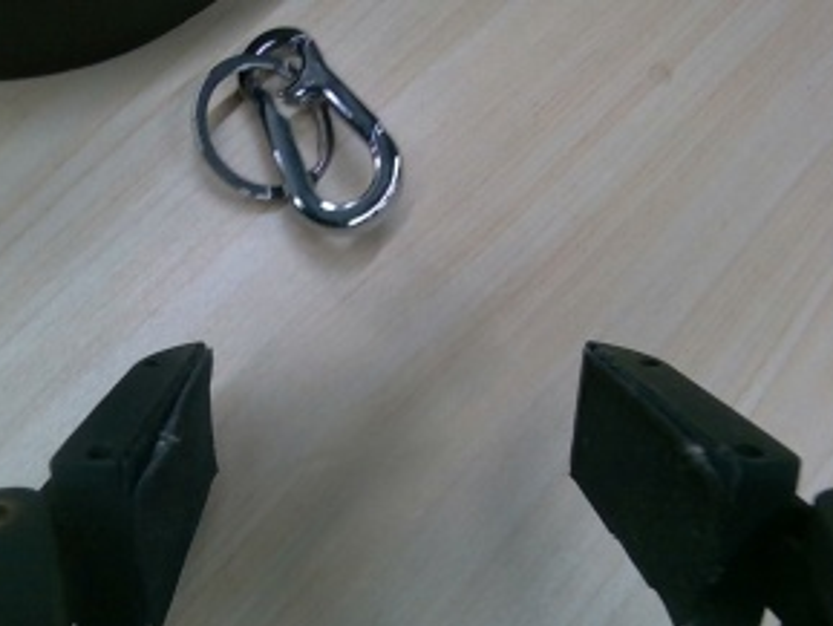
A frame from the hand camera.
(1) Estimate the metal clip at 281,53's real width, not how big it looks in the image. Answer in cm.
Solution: Roughly 3.0 centimetres.
